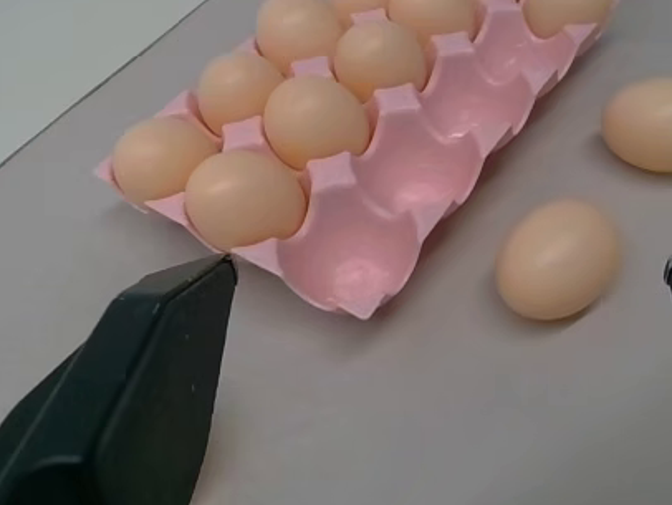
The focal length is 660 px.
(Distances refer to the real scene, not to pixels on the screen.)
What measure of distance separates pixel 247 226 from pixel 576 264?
0.361 ft

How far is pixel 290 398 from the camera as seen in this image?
0.710 feet

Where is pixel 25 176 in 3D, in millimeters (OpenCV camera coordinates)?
(-144, -36, 314)

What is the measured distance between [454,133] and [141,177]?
4.93 inches

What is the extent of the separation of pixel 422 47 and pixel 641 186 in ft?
0.365

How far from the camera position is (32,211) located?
0.296m

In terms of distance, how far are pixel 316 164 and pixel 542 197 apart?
92 millimetres

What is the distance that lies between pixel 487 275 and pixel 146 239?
139 millimetres

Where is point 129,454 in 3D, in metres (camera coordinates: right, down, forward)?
(-0.020, 0.020, 0.066)

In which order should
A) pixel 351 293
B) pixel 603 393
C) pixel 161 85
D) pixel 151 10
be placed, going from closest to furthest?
1. pixel 603 393
2. pixel 351 293
3. pixel 161 85
4. pixel 151 10

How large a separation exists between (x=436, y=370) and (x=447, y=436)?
0.078 ft

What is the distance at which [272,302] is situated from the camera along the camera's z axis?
0.244 metres

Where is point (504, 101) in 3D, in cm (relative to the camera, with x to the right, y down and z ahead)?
(7.0, -6.3, 26.6)

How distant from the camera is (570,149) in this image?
0.273 metres

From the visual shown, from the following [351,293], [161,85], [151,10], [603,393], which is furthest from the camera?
[151,10]

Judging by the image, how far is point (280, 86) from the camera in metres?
0.250

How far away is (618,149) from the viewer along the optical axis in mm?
256

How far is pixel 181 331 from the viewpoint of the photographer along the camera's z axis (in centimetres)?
7.9

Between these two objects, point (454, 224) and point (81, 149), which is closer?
point (454, 224)

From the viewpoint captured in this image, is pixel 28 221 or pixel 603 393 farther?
pixel 28 221

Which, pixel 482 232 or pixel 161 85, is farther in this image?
pixel 161 85

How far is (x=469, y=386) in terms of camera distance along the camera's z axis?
20.8 centimetres

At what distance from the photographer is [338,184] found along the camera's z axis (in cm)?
23.5
